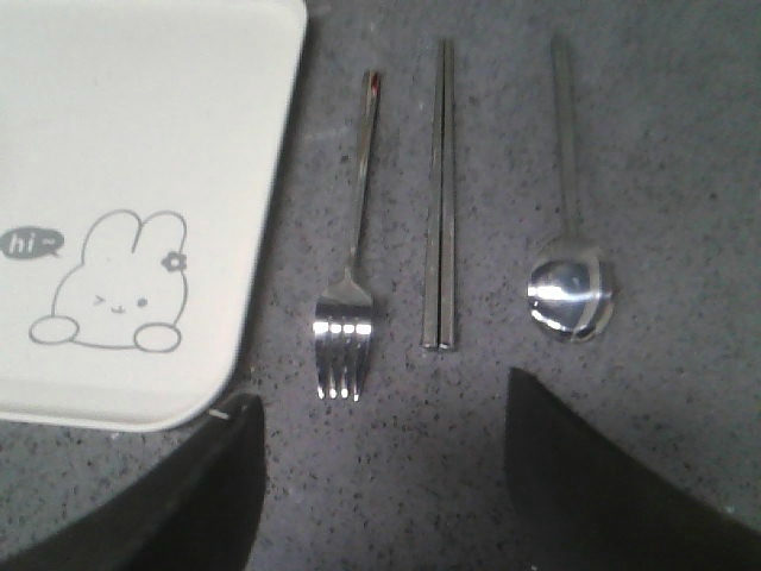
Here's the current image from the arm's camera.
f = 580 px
(1) Would you say the fork is less than 6 cm from the gripper's fingertips?
Solution: no
